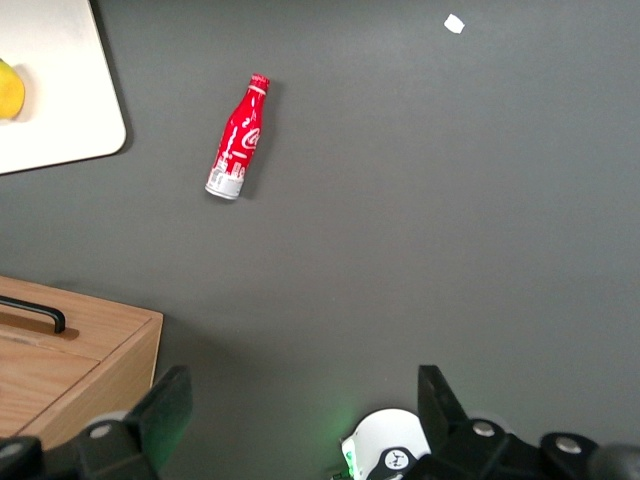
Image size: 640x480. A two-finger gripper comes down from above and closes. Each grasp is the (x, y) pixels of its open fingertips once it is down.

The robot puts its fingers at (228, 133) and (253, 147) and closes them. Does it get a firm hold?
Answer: No

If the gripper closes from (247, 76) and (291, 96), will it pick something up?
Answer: No

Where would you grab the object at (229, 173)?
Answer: [[220, 128], [264, 145]]

